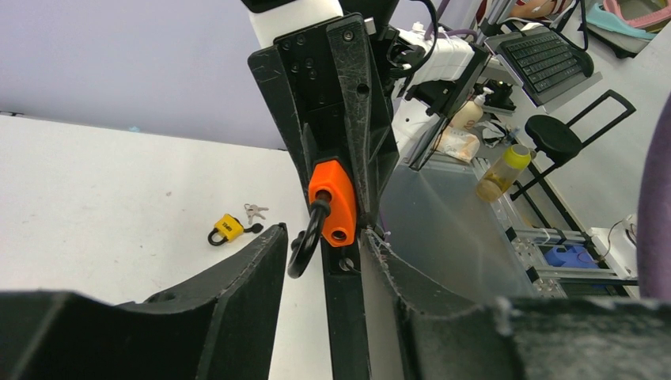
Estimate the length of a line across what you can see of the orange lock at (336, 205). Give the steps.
Actual span ≈ 4.8 cm
Opposite edges: (319, 163), (351, 243)
Span in the image = √((351 − 319)² + (243 − 163)²) = 86 px
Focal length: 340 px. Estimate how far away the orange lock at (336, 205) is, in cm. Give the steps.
Distance from the camera = focal length × actual span / span in the image = 340 × 4.8 / 86 = 19.0 cm
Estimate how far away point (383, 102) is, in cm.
22.6
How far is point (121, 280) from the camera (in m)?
0.568
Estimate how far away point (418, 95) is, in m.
0.579
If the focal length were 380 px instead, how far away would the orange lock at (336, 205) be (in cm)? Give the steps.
Distance from the camera = focal length × actual span / span in the image = 380 × 4.8 / 86 = 21.2 cm
